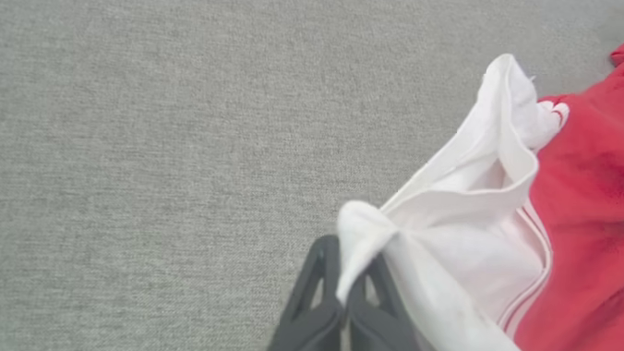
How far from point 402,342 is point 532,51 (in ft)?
1.050

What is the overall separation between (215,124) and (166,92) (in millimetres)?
30

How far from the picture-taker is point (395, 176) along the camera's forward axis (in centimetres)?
23.1

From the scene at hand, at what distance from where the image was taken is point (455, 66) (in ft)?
0.970

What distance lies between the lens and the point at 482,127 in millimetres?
129

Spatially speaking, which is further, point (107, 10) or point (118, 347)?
point (107, 10)

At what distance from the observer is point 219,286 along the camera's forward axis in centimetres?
18.4

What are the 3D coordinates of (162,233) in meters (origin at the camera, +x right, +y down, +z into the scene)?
(-0.061, 0.024, 0.193)

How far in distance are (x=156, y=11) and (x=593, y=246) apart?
0.889 ft

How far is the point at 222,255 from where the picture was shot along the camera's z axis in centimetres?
19.1

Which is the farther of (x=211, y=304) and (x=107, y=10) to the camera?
(x=107, y=10)

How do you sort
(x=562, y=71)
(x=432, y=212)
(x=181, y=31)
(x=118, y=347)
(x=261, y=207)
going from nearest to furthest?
1. (x=432, y=212)
2. (x=118, y=347)
3. (x=261, y=207)
4. (x=181, y=31)
5. (x=562, y=71)

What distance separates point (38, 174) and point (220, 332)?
101 millimetres

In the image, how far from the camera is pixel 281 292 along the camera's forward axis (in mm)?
186

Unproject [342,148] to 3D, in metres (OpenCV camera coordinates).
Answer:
(0.016, -0.014, 0.236)

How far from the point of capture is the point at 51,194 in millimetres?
195

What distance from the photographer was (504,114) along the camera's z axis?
131 mm
